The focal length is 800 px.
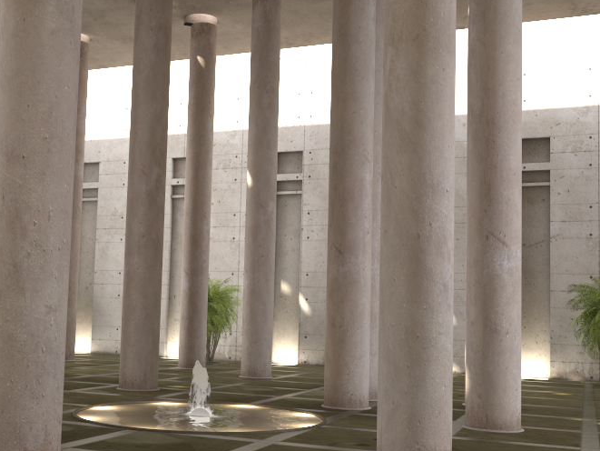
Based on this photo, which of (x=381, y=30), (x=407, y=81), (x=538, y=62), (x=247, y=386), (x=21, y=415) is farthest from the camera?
(x=538, y=62)

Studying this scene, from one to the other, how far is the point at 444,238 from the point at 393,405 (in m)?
1.86

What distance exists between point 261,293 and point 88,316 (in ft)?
39.9

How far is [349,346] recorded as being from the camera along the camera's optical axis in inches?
559

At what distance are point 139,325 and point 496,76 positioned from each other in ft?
27.3

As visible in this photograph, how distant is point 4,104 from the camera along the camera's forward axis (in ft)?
24.5

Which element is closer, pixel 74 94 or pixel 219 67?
pixel 74 94

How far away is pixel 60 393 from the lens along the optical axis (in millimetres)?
7479

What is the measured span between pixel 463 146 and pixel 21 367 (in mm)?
21046

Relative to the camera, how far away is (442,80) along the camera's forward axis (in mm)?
8915

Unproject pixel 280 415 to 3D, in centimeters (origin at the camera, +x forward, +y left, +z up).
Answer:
(1288, 32, -305)

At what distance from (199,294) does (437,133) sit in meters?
15.4

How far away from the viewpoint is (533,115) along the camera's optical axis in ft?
84.5

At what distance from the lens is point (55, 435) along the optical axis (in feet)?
24.2

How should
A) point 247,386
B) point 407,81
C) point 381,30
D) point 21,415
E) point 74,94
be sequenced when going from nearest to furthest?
point 21,415 → point 74,94 → point 407,81 → point 381,30 → point 247,386

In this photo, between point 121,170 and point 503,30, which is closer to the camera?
point 503,30

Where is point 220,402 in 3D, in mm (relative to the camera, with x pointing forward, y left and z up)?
(14286, 1431, -3167)

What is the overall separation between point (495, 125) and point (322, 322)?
15639mm

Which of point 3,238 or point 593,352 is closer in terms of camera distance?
point 3,238

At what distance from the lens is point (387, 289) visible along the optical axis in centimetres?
879

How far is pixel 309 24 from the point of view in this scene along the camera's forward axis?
81.5 feet

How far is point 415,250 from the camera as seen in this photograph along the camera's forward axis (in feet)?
28.4

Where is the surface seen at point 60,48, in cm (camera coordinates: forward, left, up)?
(763, 230, 170)
